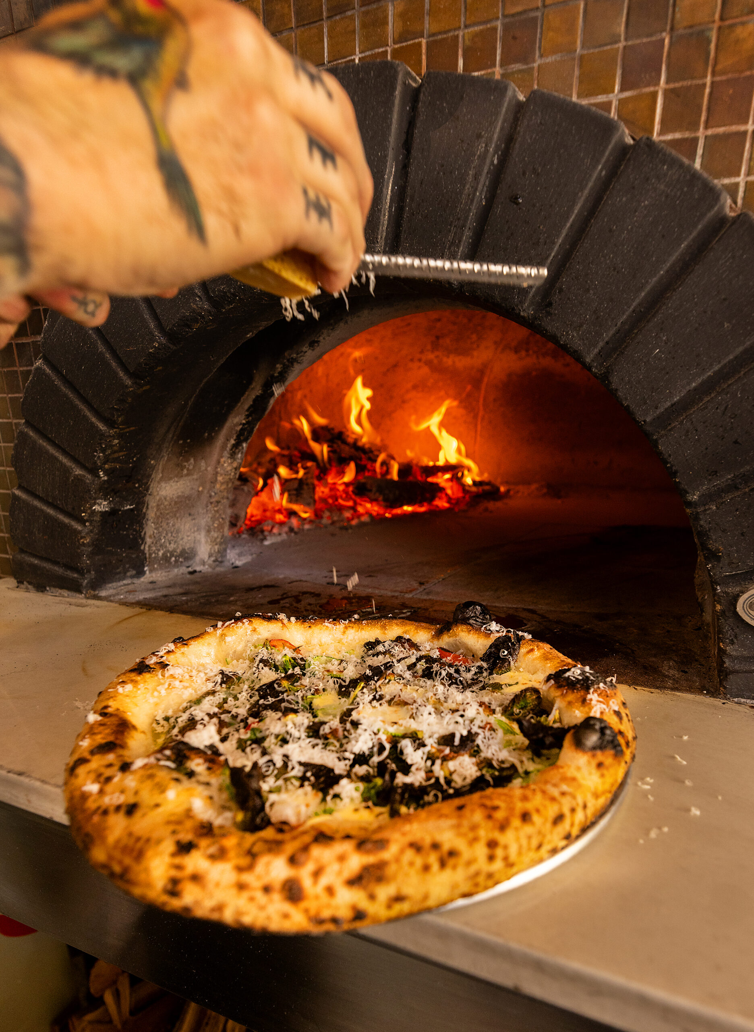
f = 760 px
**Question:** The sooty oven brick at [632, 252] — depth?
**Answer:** Around 587mm

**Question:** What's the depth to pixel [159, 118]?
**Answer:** Around 277mm

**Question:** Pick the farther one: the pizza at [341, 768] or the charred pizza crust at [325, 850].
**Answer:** The pizza

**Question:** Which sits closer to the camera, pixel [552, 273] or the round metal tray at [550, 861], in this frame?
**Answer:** The round metal tray at [550, 861]

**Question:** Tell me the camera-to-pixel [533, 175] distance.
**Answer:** Around 614mm

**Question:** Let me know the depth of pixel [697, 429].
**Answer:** Around 584mm

